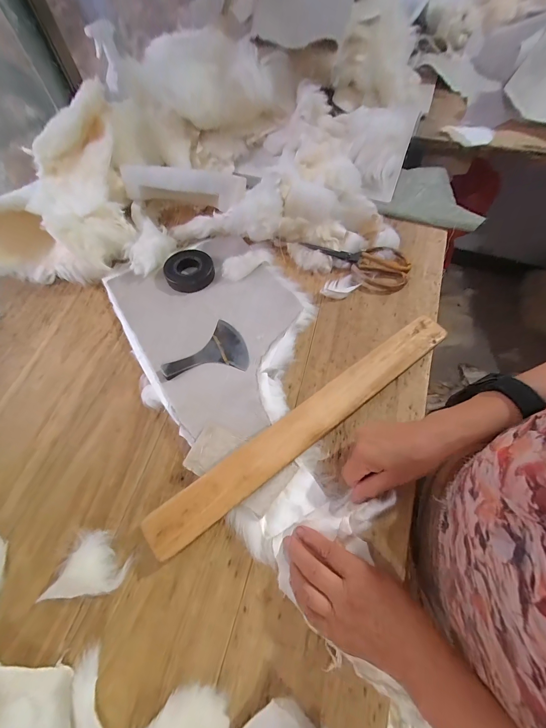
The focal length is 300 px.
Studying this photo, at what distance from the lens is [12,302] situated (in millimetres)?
555

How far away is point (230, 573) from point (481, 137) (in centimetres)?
97.1

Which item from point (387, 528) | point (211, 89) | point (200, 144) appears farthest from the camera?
point (200, 144)

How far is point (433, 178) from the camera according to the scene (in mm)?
676

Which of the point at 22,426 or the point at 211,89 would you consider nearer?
the point at 22,426

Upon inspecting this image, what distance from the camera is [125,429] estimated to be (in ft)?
1.407

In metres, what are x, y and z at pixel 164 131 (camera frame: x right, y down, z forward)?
(-0.242, -0.520, 0.672)

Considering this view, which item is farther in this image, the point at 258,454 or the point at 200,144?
the point at 200,144

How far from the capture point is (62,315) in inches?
21.50

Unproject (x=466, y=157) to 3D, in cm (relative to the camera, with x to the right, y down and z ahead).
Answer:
(45.2, -48.1, 70.1)

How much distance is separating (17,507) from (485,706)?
1.697 feet

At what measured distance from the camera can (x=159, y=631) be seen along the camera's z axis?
321 mm

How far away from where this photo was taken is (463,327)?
1.609m

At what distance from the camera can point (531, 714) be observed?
0.192 metres

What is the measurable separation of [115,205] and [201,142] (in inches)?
11.38

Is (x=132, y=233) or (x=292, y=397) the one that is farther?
(x=132, y=233)

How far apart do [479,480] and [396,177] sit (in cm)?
65.7

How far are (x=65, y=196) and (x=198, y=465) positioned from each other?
0.580m

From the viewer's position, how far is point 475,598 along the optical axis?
243 millimetres

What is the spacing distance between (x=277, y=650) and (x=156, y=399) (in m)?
0.329

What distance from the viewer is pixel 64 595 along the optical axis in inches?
12.99

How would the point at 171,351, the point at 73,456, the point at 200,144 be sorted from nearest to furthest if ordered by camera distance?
1. the point at 73,456
2. the point at 171,351
3. the point at 200,144

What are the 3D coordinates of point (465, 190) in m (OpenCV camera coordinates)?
(0.542, -0.488, 0.846)
